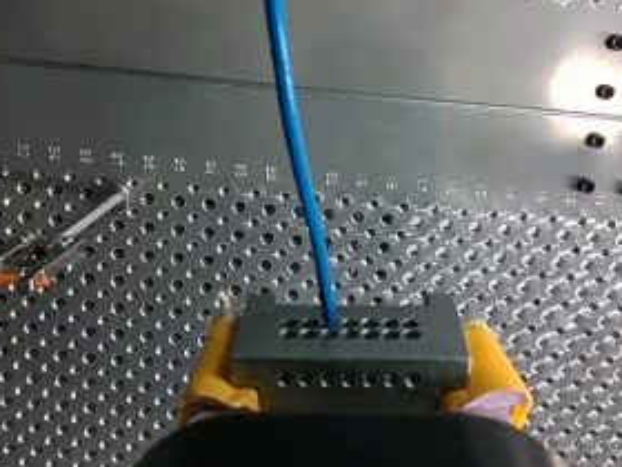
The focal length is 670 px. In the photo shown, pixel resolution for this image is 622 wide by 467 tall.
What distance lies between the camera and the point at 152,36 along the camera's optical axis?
16.51 inches

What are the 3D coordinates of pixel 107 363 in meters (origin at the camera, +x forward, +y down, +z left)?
(0.484, 0.093, 0.145)

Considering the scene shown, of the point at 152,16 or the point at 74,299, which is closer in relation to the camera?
the point at 152,16

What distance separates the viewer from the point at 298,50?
41.9 centimetres

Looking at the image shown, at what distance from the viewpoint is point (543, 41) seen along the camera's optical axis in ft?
1.351

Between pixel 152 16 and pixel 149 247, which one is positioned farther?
pixel 149 247

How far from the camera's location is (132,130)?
43.7 cm

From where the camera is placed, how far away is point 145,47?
422 mm

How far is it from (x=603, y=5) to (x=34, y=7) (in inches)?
13.60

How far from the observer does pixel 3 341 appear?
48.1 cm

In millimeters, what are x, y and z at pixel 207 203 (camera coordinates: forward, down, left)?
(454, -20, 69)

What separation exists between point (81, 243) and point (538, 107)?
28.6 centimetres

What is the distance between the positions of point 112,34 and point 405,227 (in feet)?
0.727

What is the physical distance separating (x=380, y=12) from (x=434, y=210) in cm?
13.1

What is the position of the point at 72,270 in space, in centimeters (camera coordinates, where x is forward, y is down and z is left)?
(46.6, 2.5, 16.3)

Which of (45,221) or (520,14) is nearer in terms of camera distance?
(520,14)

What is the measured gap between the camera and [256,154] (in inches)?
17.25

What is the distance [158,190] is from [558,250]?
272mm

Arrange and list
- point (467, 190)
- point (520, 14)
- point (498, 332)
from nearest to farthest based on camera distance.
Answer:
point (520, 14) < point (467, 190) < point (498, 332)

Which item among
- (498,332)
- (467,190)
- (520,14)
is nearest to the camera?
(520,14)

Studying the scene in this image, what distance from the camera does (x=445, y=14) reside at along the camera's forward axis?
409mm

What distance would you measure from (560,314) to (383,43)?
0.733ft

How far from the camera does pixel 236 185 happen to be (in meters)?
0.445
